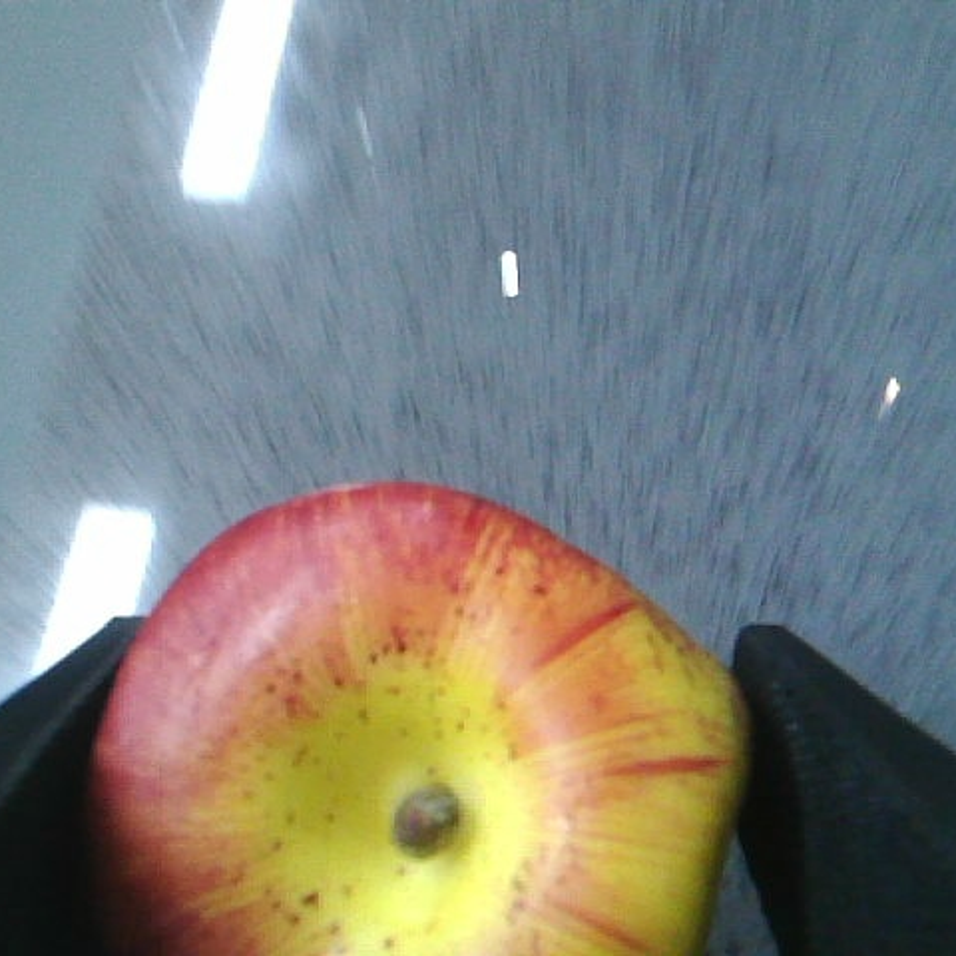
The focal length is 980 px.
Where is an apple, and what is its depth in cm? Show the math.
Pixel: (403, 727)
Edges: (104, 718), (745, 718)
Size in pixels = 745 - 104 = 641 px
Real size ≈ 6.2 cm
Depth = focal length * real size / size in pixels = 980 * 6.2 / 641 = 9.5 cm
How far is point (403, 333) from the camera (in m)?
0.290
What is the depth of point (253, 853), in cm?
8.8
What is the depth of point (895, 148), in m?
0.305
